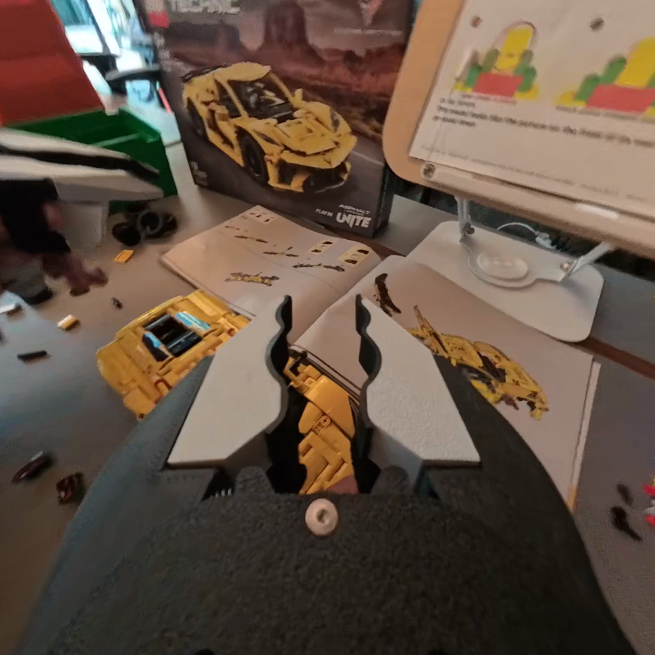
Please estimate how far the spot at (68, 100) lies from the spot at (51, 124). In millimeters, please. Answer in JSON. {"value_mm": 417}
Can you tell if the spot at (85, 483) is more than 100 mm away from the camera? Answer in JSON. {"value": true}
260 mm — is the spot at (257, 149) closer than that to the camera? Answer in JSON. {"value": false}
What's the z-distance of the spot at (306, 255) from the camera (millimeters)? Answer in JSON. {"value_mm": 387}
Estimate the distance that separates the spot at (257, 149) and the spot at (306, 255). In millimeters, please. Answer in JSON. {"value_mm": 192}
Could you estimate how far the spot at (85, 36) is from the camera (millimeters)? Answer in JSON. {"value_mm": 2924}
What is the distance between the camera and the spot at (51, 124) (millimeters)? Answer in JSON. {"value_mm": 499}
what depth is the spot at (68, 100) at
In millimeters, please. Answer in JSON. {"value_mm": 755}
